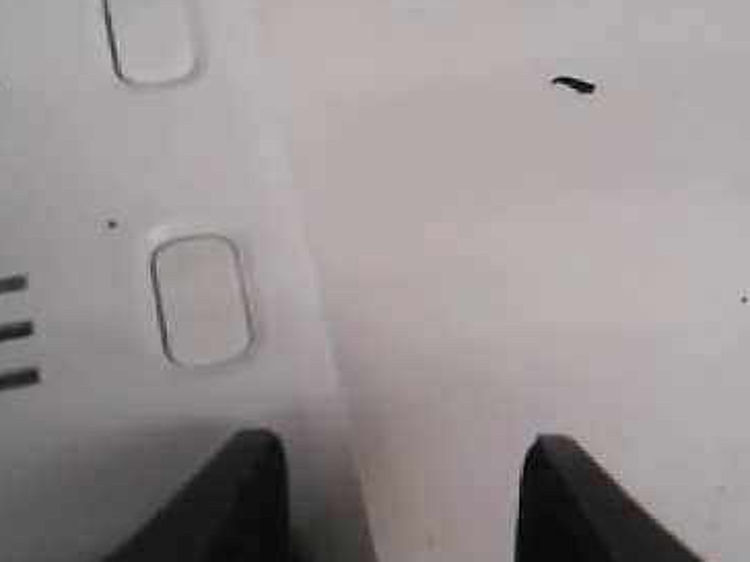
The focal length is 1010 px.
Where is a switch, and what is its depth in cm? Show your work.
Location: (200, 301)
Edge pixels: (189, 235), (212, 365)
Span in pixels = √((212 − 189)² + (365 − 235)²) = 132 px
Real span ≈ 1.8 cm
Distance from the camera = focal length × real span / span in pixels = 1010 × 1.8 / 132 = 13.8 cm
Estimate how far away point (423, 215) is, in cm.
17.5
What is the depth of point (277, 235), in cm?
14.0
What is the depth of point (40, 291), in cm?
13.2
